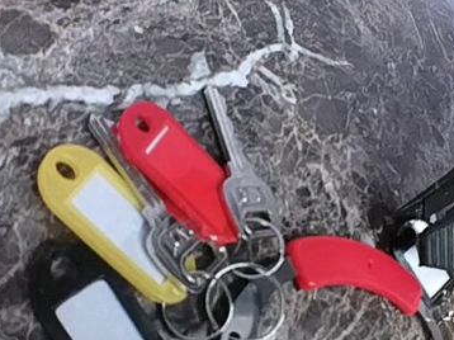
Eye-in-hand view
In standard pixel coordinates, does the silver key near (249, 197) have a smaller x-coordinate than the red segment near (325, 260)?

yes

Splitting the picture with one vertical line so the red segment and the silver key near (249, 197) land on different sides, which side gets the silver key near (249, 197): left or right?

left

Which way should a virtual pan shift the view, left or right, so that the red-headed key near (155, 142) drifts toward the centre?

left

